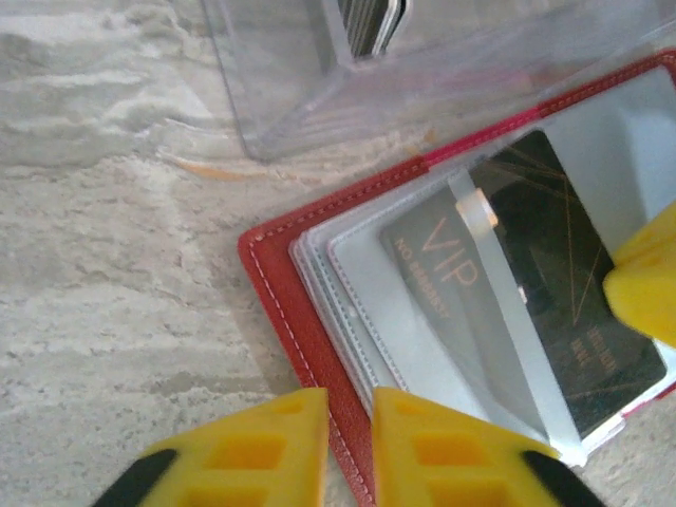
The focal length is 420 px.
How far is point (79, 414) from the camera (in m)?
0.103
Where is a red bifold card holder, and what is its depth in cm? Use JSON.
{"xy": [442, 280], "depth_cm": 11.2}
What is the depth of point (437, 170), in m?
0.117
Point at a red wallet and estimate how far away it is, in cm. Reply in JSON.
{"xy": [264, 245], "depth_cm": 11.1}
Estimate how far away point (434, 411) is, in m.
0.076
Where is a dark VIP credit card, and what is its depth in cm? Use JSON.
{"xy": [604, 363], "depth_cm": 12.1}
